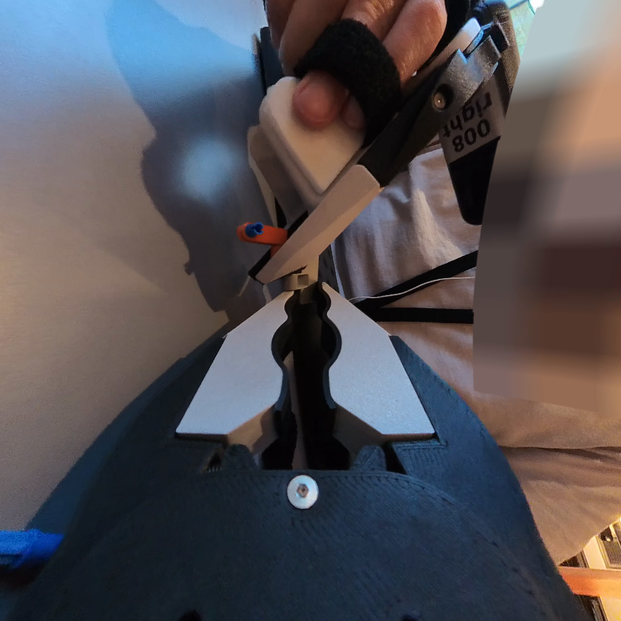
Depth reading at the flat grey plastic panel near <304, 297>? Round it. Spell it out. Answer: Thirteen centimetres.
How far away from the viewer does the blue pin near <251, 231> sit? Round it. Spell it out. Answer: Eleven centimetres.
What depth would a depth sensor at the camera report for the spot at <323, 242>? Round it. Spell it out. Answer: Twelve centimetres.
What's the distance from my viewpoint to the spot at <205, 35>? Round it. Spell it out. Answer: Eighteen centimetres.
I'd like the distance from the camera to the spot at <269, 193>. Round it. Spell it out. Answer: Twenty-two centimetres.
How far does the camera sit from the spot at <205, 574>? Round it. Spell it out. Answer: Four centimetres.
